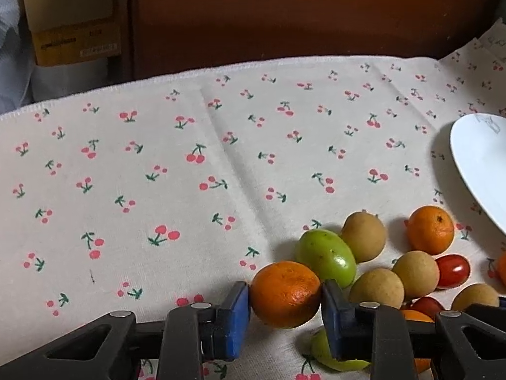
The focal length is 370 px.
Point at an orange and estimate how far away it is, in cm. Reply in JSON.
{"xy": [283, 292], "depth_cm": 13.9}
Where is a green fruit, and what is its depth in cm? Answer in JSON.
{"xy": [322, 250], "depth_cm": 18.9}
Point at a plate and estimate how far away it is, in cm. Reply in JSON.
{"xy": [493, 151], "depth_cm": 31.8}
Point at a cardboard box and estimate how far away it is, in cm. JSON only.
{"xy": [70, 14], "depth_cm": 37.2}
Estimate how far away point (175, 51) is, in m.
0.348
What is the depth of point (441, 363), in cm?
8.4
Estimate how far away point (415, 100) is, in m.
0.352
